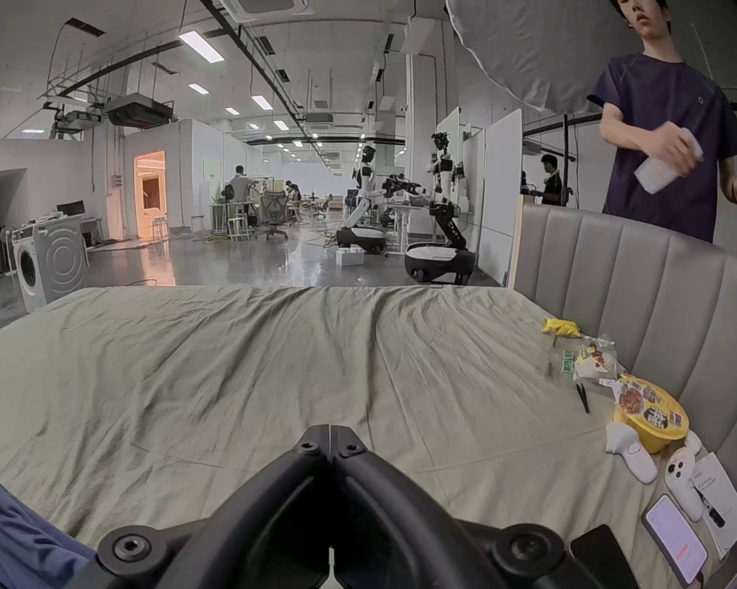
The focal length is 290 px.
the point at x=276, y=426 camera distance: 38 centimetres.
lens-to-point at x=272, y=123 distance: 663 centimetres.
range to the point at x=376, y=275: 312 centimetres.
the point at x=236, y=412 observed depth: 39 centimetres.
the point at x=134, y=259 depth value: 385 centimetres.
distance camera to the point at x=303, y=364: 54 centimetres.
